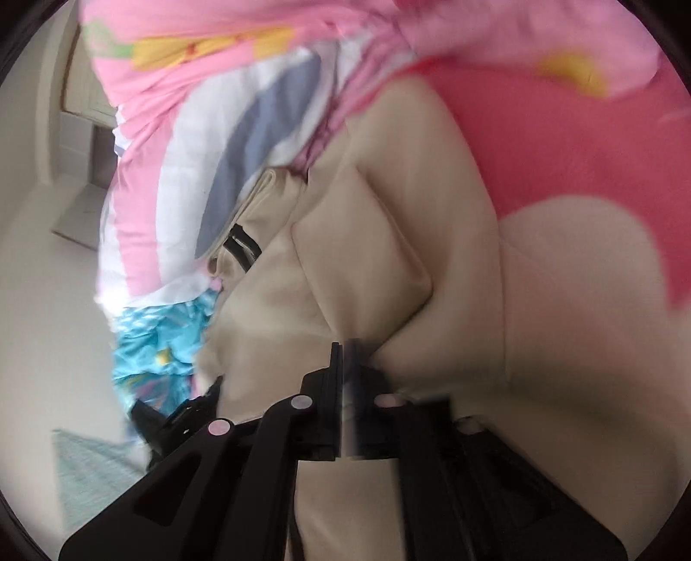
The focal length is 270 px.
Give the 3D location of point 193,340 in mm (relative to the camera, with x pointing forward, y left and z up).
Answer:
(422, 272, -98)

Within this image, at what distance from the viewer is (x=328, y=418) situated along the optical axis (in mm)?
65

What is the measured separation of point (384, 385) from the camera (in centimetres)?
7.9

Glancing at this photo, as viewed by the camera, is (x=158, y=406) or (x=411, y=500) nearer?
(x=411, y=500)

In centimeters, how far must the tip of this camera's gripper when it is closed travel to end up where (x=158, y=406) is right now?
54.3

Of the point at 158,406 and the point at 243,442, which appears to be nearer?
the point at 243,442

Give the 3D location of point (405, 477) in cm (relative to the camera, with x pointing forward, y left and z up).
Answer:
(4.3, -1.4, -4.0)

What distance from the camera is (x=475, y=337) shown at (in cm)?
9.4

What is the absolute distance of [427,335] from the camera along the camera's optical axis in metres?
0.105

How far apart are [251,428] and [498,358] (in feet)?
0.303

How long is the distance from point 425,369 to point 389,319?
28 millimetres

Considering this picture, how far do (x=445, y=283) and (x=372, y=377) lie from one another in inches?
2.13

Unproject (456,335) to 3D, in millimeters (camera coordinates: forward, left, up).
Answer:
(98, -47, -20)

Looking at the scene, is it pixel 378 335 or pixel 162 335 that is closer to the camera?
pixel 378 335

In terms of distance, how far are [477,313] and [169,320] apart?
48.3 cm

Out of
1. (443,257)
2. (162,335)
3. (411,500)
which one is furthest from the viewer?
(162,335)

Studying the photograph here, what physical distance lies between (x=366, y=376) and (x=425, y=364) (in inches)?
1.28

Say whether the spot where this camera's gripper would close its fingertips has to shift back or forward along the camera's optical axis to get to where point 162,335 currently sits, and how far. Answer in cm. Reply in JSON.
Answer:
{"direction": "forward", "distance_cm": 27.4}

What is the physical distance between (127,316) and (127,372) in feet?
0.483

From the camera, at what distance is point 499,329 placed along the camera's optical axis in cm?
9.1

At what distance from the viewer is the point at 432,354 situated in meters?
0.101

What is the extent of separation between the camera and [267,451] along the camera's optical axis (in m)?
0.051

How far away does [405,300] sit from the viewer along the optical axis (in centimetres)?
11.3

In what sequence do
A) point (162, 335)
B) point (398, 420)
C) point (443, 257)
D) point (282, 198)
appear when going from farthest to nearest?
1. point (162, 335)
2. point (282, 198)
3. point (443, 257)
4. point (398, 420)

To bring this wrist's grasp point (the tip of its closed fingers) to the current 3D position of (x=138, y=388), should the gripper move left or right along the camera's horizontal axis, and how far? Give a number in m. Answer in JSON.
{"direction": "left", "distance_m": 0.436}

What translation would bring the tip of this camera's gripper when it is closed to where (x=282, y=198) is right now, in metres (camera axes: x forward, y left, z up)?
(0.107, 0.057, 0.122)

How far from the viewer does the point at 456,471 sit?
4.8 centimetres
